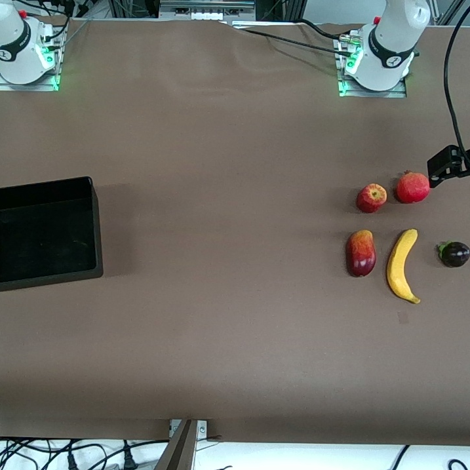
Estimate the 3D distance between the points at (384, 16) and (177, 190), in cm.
68.9
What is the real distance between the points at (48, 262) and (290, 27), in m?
1.017
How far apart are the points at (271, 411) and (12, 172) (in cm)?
91.1
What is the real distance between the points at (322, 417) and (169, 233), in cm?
57.1
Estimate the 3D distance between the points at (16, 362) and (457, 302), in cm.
107.9
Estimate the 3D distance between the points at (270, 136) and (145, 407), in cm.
78.6
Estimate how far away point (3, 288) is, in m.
1.062
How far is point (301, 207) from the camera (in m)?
1.141
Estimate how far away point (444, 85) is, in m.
1.263
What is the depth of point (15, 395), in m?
0.987
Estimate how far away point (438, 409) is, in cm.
98.1
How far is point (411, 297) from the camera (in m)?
1.044
